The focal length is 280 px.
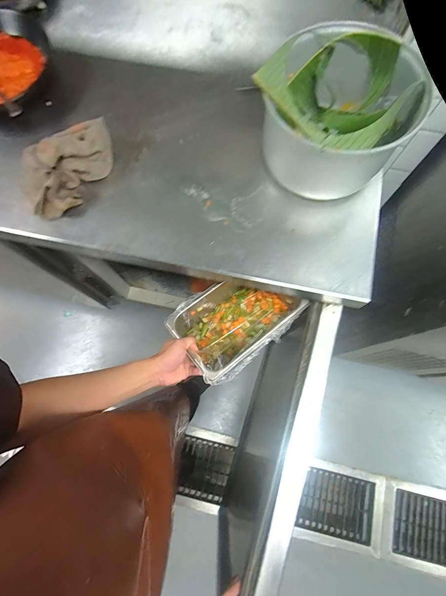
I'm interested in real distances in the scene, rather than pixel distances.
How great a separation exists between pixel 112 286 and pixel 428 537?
1.585m

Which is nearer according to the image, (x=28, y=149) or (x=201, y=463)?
(x=28, y=149)

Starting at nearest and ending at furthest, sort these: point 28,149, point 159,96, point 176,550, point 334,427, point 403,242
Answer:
point 28,149, point 159,96, point 403,242, point 176,550, point 334,427

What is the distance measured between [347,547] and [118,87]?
164.0cm

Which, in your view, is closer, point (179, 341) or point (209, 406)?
point (179, 341)

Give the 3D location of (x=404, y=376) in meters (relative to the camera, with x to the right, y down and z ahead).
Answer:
(0.796, 0.344, 1.237)

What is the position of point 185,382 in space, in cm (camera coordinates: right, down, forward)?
(-15.0, 34.1, 112.5)

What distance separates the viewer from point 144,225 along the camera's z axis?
1.633 ft

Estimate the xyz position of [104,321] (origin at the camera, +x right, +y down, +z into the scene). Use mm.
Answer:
(-558, 110, 1325)

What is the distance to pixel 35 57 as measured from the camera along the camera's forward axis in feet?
1.892

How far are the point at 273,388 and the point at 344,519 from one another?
0.642 m

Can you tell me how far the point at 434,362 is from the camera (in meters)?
0.855

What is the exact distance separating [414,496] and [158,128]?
157.5 centimetres

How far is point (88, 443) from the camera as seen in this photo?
361mm

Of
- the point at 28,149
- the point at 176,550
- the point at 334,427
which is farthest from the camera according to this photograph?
the point at 334,427

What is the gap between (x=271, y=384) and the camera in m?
1.032

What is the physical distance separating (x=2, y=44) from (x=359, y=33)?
68.7 cm

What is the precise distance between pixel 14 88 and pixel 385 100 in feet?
2.171

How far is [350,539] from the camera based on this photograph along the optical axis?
42.43 inches

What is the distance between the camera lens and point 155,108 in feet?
1.874

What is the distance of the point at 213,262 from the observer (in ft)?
1.583

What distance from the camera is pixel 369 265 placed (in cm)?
48.3

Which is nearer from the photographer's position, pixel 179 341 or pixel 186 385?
pixel 179 341
